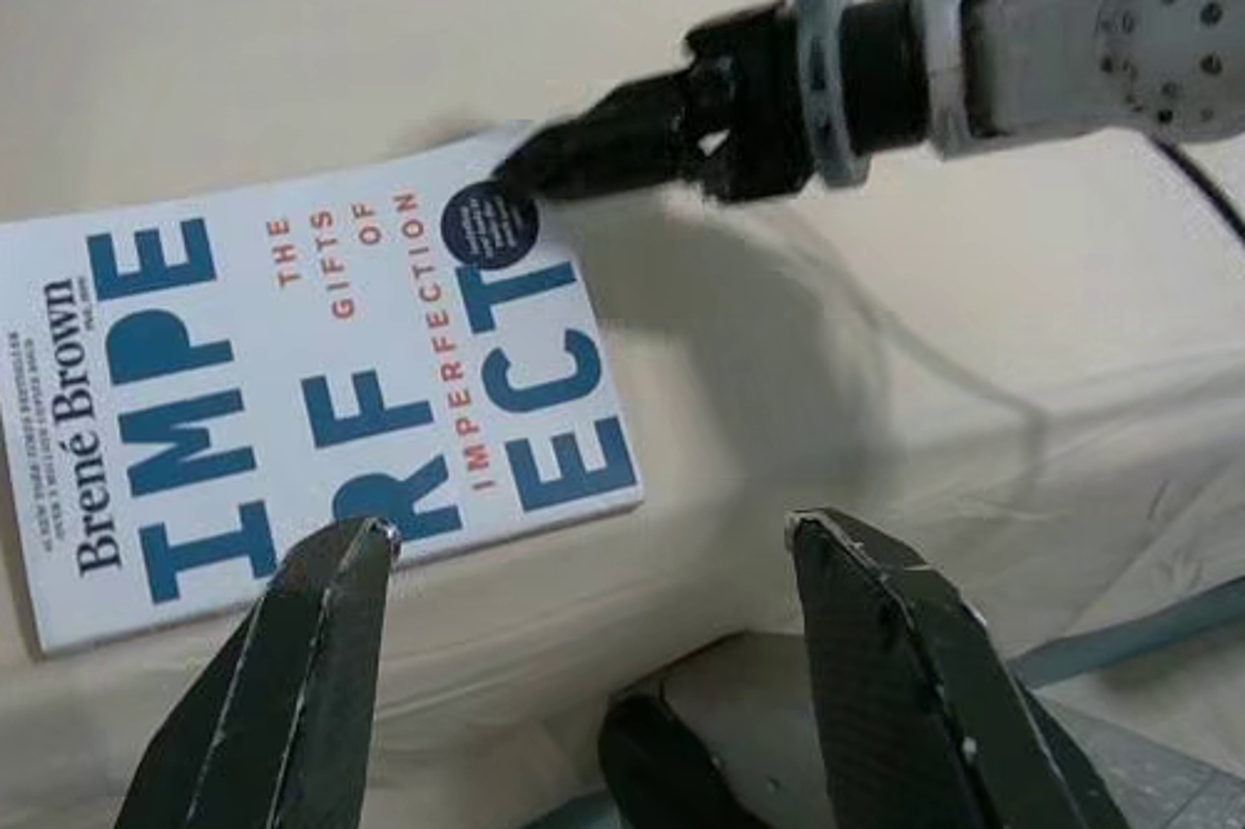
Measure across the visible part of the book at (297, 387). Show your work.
Physical size ≈ 19.3 cm
Endpoints: (7, 441), (600, 332)
Size in pixels = √((600 - 7)² + (441 - 332)²) = 603 px
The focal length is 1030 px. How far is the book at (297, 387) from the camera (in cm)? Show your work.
Distance = focal length · physical size / size in pixels = 1030 · 19.3 / 603 = 33.0 cm
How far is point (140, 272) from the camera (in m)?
0.335
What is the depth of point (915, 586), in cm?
8.8
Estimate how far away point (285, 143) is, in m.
0.419
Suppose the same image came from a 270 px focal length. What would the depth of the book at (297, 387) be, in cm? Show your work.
Distance = focal length · physical size / size in pixels = 270 · 19.3 / 603 = 8.6 cm
